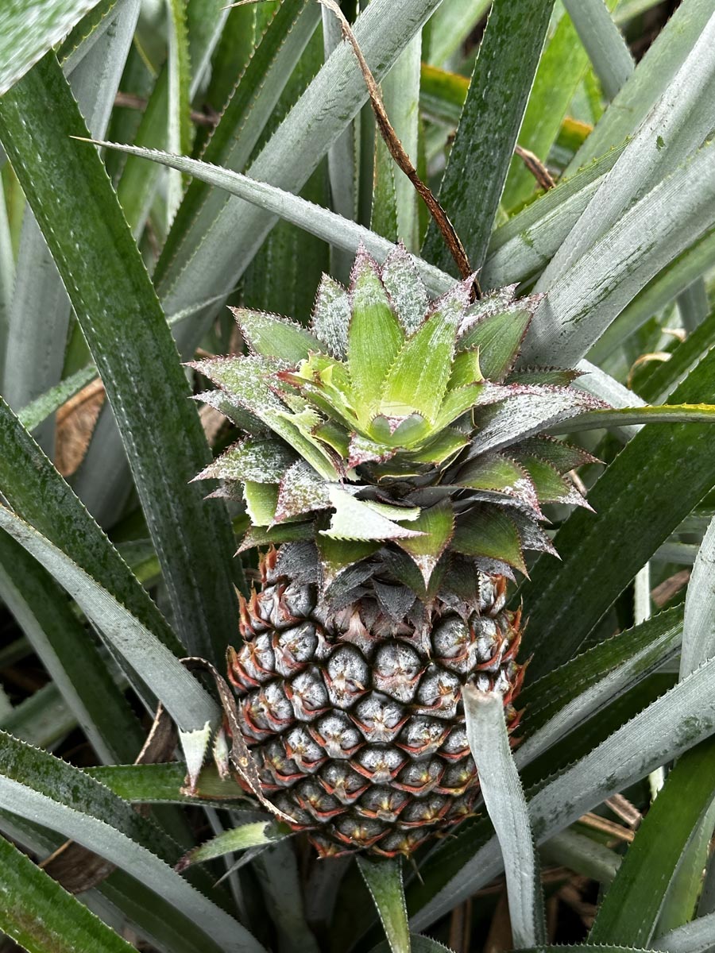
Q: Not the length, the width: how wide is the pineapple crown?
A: 145 mm.
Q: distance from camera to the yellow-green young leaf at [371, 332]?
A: 505 mm.
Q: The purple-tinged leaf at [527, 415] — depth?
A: 483 mm.
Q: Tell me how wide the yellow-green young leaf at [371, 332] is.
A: 20 mm.
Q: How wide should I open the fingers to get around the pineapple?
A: 135 mm.
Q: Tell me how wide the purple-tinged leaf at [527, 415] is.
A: 18 mm.
